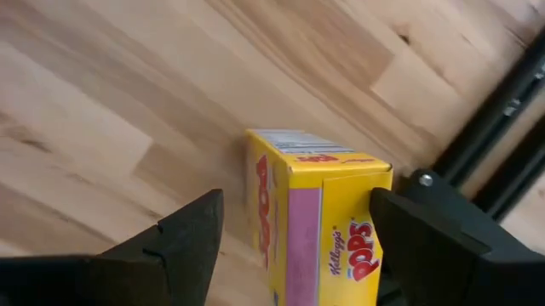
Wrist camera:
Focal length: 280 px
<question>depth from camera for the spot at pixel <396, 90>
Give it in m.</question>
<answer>0.223 m or so.</answer>
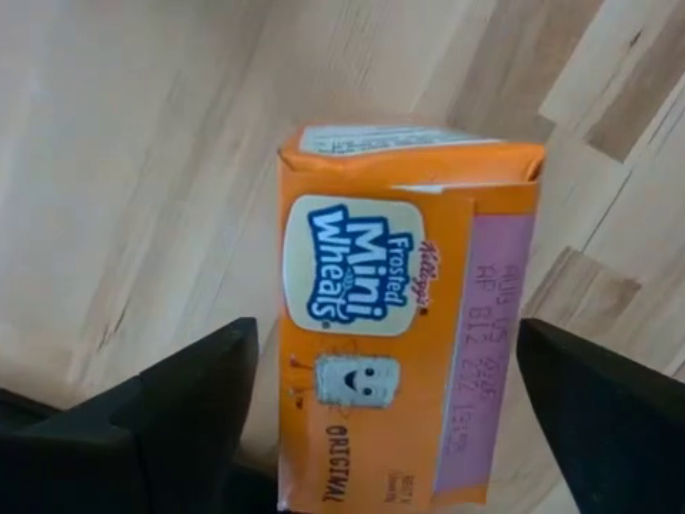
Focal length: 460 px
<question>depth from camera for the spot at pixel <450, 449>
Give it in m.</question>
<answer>0.084 m or so.</answer>
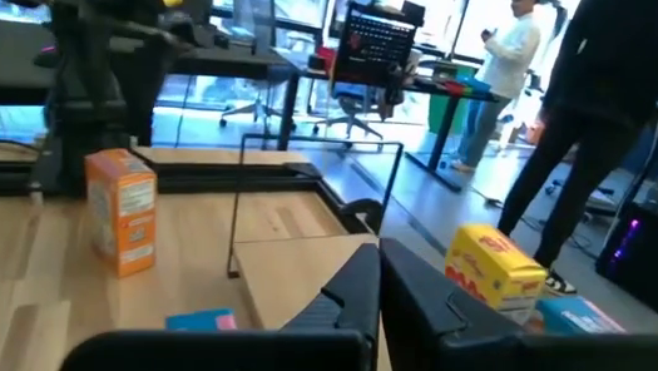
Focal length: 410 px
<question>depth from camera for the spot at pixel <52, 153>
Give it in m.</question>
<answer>0.629 m or so.</answer>
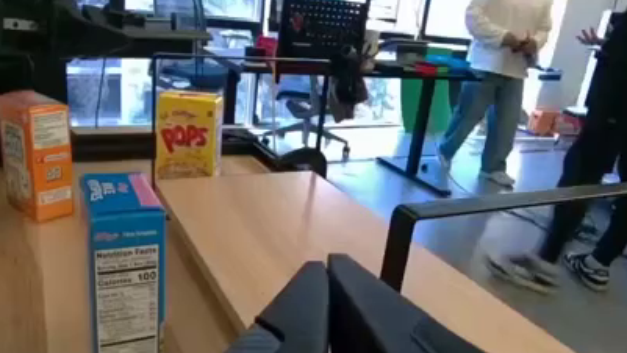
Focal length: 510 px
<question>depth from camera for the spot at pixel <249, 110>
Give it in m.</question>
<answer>3.515 m or so.</answer>
